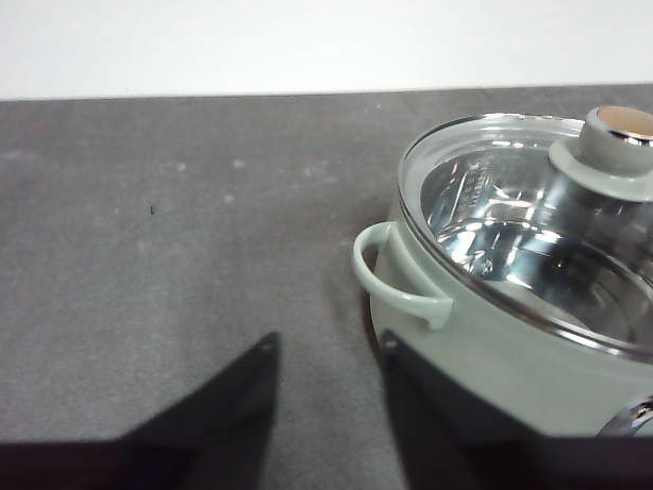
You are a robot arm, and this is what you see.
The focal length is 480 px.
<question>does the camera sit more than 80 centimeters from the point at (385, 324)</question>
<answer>No</answer>
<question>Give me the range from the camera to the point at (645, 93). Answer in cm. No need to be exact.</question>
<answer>82 centimeters</answer>
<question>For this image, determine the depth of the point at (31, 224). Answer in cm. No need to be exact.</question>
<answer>46 centimeters</answer>
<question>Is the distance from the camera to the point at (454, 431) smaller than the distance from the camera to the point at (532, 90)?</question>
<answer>Yes</answer>
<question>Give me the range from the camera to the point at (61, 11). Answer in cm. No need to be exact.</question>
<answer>61 centimeters</answer>
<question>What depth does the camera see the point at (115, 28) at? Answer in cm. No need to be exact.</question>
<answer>64 centimeters</answer>
